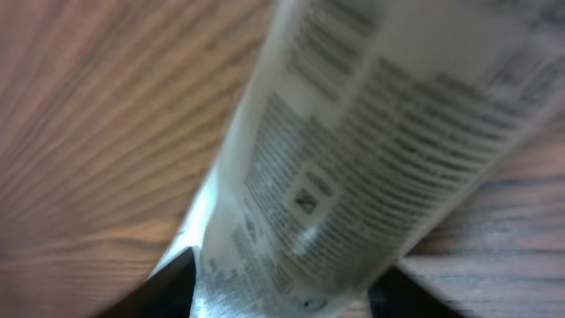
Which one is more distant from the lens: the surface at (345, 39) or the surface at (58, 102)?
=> the surface at (58, 102)
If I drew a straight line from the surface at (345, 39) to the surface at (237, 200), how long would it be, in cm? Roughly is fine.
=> 5 centimeters
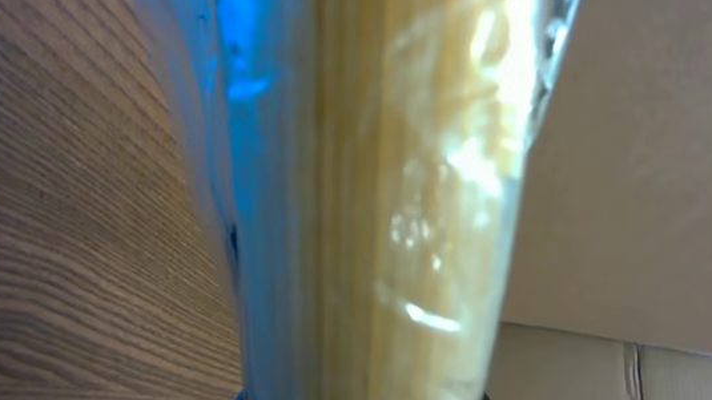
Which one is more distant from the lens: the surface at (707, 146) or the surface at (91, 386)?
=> the surface at (707, 146)
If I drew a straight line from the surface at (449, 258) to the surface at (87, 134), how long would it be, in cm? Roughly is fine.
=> 16 centimeters
